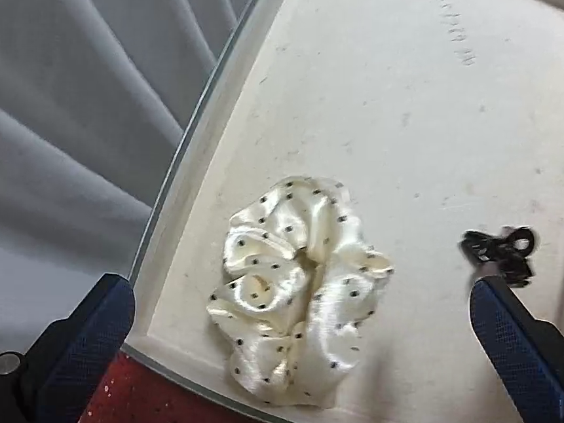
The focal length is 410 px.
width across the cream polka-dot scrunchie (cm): 7
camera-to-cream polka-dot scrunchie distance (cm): 16
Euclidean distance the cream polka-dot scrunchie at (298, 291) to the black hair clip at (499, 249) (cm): 10
